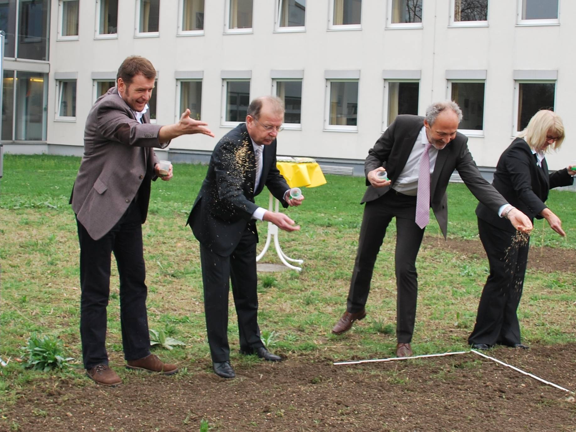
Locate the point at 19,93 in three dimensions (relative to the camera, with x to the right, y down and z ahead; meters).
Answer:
(-10.17, -4.63, 33.46)

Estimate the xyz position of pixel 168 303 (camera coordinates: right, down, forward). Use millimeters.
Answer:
(-997, 736, 7336)

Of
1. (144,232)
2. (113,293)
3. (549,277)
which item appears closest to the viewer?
(113,293)

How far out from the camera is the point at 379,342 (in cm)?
631

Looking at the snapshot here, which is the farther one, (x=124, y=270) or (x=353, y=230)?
(x=353, y=230)

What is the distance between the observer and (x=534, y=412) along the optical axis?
465cm

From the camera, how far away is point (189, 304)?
7.36 m

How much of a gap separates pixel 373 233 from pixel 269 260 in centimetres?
375

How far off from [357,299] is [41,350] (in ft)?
7.67

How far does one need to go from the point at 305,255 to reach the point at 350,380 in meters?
4.93

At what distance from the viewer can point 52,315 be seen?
673 centimetres

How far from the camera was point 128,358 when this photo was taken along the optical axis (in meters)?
5.32

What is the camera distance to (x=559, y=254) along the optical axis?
1086 cm

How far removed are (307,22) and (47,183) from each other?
1128cm

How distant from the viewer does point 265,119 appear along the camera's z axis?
5.09 meters

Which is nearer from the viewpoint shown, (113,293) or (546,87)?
(113,293)

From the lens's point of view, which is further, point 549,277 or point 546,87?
point 546,87

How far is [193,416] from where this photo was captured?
4.48 m

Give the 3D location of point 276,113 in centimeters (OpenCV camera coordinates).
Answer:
(-7, -60, 513)

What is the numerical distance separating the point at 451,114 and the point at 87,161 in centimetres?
235

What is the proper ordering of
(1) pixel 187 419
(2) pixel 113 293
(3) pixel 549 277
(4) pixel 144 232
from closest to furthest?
(1) pixel 187 419 < (2) pixel 113 293 < (3) pixel 549 277 < (4) pixel 144 232

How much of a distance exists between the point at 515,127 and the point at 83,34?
16855mm

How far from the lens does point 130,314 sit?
17.3 feet
